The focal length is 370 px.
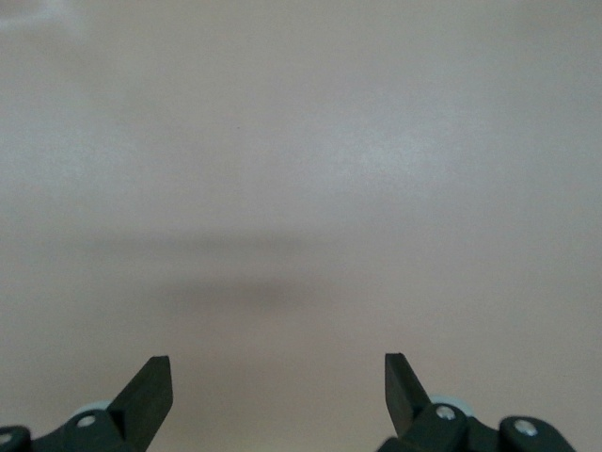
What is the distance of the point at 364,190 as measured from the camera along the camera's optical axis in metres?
0.594

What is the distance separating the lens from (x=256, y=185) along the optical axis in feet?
1.981

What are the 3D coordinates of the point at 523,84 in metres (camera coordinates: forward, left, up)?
(0.562, -0.343, 0.223)

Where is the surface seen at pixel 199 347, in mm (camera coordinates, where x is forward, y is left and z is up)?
(636, 181, -209)

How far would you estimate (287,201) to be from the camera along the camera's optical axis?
0.603m

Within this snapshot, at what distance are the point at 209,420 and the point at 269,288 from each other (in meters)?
0.269

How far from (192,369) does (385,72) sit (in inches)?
23.51

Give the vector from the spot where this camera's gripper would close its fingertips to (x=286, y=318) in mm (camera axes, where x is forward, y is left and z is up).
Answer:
(459, 18, -96)

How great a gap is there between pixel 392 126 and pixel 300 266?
27.2 cm

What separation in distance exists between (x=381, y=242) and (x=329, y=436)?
355 millimetres

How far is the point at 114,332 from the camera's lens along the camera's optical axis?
643 millimetres

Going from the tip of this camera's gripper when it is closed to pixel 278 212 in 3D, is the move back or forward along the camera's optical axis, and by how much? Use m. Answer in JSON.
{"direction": "forward", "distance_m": 0.442}

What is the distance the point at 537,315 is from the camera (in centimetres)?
59.6

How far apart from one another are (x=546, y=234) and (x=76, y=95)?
2.653ft

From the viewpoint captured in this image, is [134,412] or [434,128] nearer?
[134,412]

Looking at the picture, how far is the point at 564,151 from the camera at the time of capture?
1.863ft

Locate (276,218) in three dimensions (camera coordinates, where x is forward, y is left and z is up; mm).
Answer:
(608, 45, 14)

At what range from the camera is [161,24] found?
58.8 centimetres

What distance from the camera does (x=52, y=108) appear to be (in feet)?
2.010

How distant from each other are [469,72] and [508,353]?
1.522 ft

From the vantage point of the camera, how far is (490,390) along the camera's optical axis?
612mm

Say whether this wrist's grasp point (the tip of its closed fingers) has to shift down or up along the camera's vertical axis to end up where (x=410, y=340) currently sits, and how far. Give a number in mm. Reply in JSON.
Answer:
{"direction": "down", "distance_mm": 131}

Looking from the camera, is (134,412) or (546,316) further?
(546,316)

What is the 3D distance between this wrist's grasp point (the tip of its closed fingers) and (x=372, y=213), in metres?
0.458

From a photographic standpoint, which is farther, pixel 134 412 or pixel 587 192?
pixel 587 192
